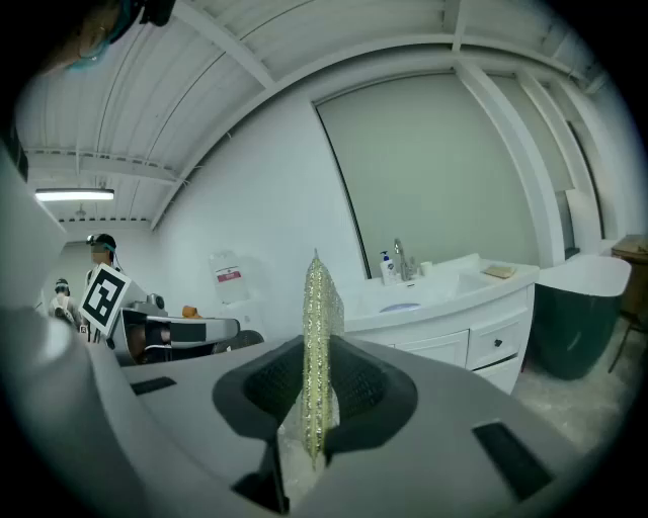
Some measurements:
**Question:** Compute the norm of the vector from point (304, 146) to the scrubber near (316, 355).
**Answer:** 138 centimetres

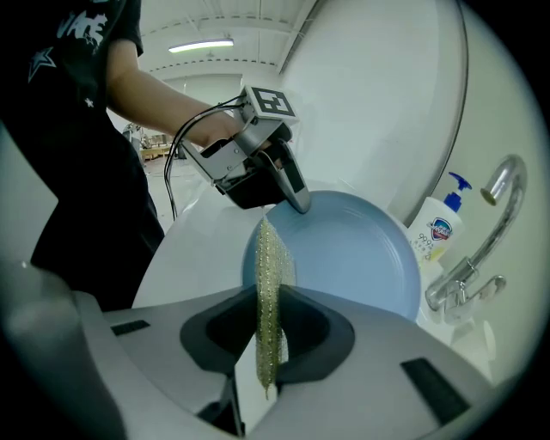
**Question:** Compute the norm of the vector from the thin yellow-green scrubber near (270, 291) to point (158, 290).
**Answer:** 16 centimetres

